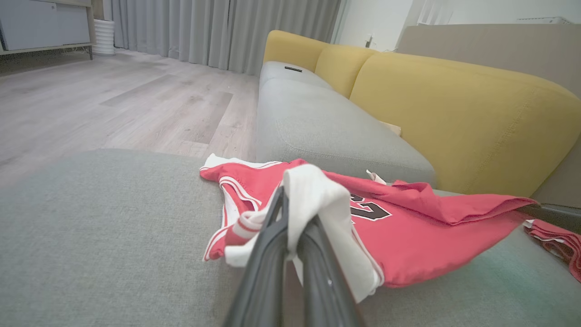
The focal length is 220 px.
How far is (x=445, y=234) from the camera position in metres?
0.251

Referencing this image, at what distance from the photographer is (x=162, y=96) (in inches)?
66.94

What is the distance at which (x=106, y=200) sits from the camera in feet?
0.829

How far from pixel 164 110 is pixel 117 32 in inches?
104.15

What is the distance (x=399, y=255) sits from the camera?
0.721ft

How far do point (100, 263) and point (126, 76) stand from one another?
239.2 cm

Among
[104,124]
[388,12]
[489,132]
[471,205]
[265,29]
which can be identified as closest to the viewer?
[471,205]

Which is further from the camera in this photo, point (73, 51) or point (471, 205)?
point (73, 51)

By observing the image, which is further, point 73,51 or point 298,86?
point 73,51

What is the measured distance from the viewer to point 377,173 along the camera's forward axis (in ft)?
2.157

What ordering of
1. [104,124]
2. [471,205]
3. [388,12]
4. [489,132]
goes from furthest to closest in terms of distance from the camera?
[388,12] > [104,124] > [489,132] > [471,205]

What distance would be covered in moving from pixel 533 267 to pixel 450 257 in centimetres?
22.3

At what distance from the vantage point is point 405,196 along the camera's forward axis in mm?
314

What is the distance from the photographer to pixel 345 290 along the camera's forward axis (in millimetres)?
60

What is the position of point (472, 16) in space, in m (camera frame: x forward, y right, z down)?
(1.332, 1.154, -1.004)

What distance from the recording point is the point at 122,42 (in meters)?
3.011

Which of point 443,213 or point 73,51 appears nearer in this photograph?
point 443,213

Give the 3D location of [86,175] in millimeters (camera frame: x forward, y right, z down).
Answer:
(285, -272, 3)

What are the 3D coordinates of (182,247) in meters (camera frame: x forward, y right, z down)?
(0.217, -0.107, 0.072)

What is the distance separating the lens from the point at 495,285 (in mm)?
257

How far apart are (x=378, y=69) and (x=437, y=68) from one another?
451mm

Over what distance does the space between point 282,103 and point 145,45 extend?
10.980 feet

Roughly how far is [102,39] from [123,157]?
3061 mm
